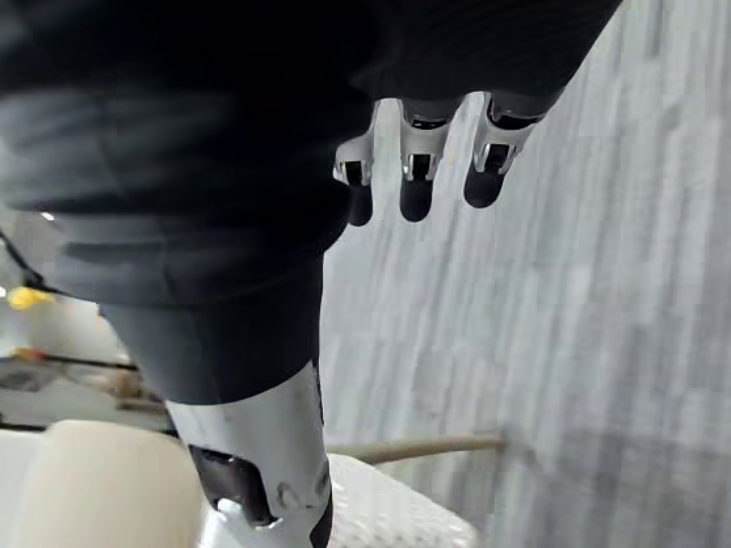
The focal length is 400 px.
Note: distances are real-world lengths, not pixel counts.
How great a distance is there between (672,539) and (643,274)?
0.39 m

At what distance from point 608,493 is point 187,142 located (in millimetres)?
776

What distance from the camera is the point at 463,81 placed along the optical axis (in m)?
0.07

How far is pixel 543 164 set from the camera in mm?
913

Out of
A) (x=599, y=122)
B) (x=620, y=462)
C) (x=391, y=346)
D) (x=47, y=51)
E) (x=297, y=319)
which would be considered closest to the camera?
(x=47, y=51)

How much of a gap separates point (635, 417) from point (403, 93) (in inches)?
28.72

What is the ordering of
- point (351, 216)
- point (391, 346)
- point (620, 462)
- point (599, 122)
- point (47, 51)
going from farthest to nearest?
point (391, 346), point (599, 122), point (620, 462), point (351, 216), point (47, 51)

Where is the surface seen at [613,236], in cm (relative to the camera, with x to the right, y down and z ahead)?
(44.8, -6.6, 72.8)

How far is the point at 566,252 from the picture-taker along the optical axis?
0.80m

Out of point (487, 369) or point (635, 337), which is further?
point (487, 369)

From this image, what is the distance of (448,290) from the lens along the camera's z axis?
107.5 centimetres

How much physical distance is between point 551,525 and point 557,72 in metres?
0.81

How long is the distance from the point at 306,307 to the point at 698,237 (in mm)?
761

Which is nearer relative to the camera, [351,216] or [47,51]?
[47,51]

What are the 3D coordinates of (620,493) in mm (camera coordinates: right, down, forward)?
(389, 337, 590)

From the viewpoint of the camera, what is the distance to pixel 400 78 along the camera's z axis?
0.06 m

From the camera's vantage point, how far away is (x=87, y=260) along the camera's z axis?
0.05 meters

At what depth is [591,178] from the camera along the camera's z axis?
2.626 ft

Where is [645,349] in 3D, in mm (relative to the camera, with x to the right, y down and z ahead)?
(444, 121, 630)

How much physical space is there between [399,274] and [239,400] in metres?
1.26

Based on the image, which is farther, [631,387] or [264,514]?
[631,387]

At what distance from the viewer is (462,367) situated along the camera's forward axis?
3.096 ft

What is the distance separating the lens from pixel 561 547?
637mm
